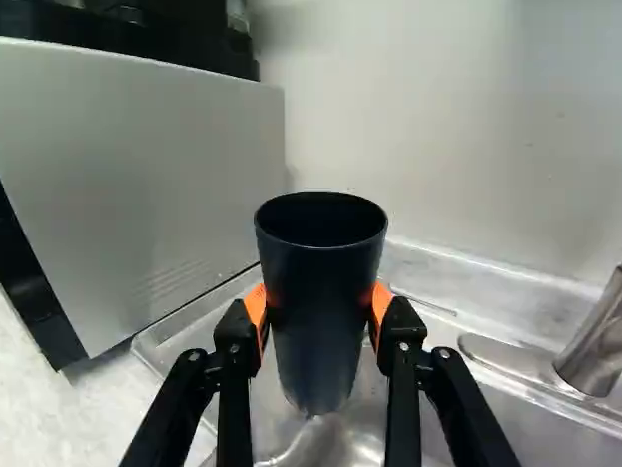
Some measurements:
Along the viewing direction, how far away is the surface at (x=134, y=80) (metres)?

0.234m

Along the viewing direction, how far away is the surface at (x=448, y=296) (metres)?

0.395m

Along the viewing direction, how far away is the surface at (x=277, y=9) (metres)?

0.438m

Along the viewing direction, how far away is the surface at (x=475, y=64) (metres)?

0.317m

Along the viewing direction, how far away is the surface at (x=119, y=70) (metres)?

0.222m

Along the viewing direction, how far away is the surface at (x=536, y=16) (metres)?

0.272m

